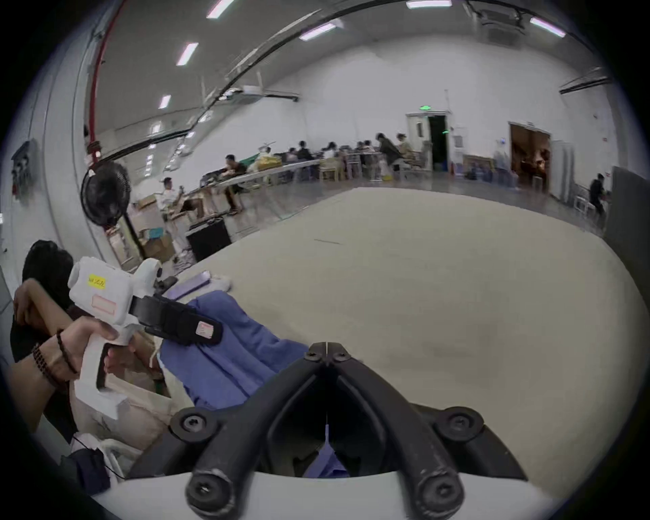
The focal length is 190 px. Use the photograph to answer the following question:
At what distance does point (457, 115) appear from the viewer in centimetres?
390.3

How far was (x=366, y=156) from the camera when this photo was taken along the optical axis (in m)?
4.87

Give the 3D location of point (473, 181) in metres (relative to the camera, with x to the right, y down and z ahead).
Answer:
(4.175, -2.215, 4.081)

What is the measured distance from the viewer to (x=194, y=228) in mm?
1474

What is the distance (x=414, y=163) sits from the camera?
4.19m

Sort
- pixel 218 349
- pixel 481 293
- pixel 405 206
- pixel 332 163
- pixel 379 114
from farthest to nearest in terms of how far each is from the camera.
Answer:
pixel 379 114
pixel 332 163
pixel 405 206
pixel 481 293
pixel 218 349

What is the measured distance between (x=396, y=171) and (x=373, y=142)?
261.4cm

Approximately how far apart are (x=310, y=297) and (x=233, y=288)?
216 millimetres

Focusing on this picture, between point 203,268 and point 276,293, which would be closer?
point 276,293

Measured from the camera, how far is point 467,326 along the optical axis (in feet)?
0.84

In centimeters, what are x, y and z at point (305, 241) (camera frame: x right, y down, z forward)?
(-6.4, -6.3, 64.2)

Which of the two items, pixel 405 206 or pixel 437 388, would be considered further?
pixel 405 206

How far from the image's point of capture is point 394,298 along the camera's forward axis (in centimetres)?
35.4

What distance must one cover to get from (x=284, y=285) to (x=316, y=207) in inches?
26.13

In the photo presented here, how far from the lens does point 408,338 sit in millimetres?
272

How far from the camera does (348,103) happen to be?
5.69 m

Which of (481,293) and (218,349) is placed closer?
(218,349)

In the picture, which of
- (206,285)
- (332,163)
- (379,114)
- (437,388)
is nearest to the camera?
(437,388)

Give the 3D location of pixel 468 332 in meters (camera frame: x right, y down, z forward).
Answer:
(0.237, 0.120, 0.247)

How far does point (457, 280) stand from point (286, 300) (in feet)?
1.25

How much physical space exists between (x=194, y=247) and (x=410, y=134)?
6970mm

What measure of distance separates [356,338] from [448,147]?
695.0 cm

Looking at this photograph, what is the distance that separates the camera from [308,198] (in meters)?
3.70
